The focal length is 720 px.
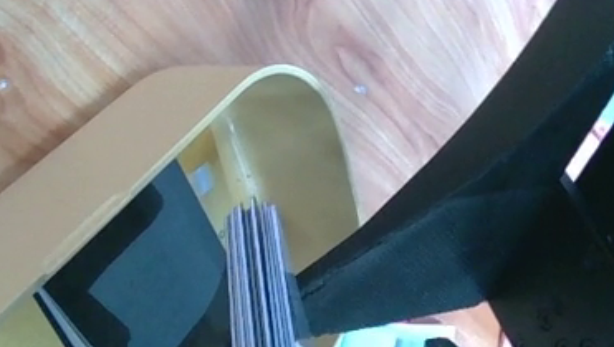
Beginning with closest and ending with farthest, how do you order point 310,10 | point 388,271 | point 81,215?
point 81,215, point 388,271, point 310,10

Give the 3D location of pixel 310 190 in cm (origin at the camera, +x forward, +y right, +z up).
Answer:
(24.1, 0.1, -0.6)

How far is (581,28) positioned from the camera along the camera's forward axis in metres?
0.15

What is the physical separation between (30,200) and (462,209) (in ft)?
0.32

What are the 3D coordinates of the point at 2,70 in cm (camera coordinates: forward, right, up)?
(17.6, -7.2, 2.4)

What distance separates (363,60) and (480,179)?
170 mm

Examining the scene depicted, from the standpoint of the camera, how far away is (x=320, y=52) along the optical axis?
29.5cm

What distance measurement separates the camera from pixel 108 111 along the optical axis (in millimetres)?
195

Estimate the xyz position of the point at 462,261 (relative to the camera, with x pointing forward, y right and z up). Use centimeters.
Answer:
(18.7, 4.1, -2.4)

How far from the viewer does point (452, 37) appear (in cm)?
41.2

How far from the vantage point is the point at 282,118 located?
22.4 centimetres

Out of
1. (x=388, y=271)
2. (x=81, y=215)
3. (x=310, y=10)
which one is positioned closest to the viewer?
(x=81, y=215)

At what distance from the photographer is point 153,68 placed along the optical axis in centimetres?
21.7

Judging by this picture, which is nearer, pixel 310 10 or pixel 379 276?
pixel 379 276

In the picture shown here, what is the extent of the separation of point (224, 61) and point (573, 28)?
12.2cm

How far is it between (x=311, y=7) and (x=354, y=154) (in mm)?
72

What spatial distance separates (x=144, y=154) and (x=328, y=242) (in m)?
0.10

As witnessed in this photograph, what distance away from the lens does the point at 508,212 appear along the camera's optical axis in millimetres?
178

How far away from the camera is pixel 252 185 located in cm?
24.9

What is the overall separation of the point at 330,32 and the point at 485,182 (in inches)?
5.95

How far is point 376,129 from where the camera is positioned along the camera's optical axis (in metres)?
0.34
